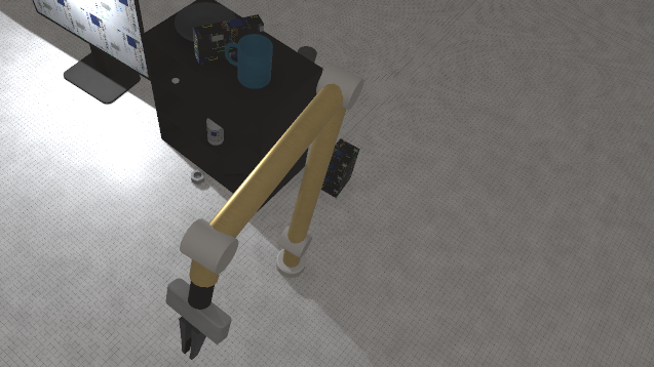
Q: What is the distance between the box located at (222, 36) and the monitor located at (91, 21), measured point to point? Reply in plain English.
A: That's roughly 0.57 m.
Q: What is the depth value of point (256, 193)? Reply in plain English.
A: Maybe 0.86 m.
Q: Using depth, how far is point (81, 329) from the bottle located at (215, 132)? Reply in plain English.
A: roughly 0.63 m
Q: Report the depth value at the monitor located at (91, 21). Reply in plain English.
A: Its depth is about 1.58 m.
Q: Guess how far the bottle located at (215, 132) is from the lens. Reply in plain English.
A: It's about 1.47 m away.
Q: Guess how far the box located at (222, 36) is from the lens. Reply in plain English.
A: Maybe 1.27 m.
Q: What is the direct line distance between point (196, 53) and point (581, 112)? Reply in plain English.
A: Close to 1.45 m.
